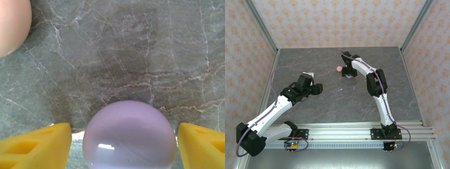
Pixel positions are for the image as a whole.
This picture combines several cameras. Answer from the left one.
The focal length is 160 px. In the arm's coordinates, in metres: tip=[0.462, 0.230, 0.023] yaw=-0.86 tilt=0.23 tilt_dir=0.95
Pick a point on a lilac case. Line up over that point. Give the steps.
Lilac case: pixel (128, 134)
Going straight down, the gripper lands at: (124, 129)
Gap right in the picture ≈ 0.003 m
Gap up in the picture ≈ 0.009 m, ignoring height (the point only appears below the landing spot because of the viewpoint)
Picture right, in the arm's axes = (cos(yaw), sin(yaw)) = (cos(-0.86), sin(-0.86)) = (0.652, -0.758)
Picture up, in the arm's axes = (-sin(yaw), cos(yaw)) = (0.758, 0.652)
Move = gap right × picture right + gap up × picture up = 0.003 × (0.652, -0.758) + 0.009 × (0.758, 0.652) = (0.009, 0.004) m
New position = tip + move = (0.462, 0.230) + (0.009, 0.004) = (0.471, 0.234) m
Length of the move = √(0.009² + 0.004²) = 0.010 m
Lined up before moving (within 0.02 m)? 0.010 < 0.02, so yes
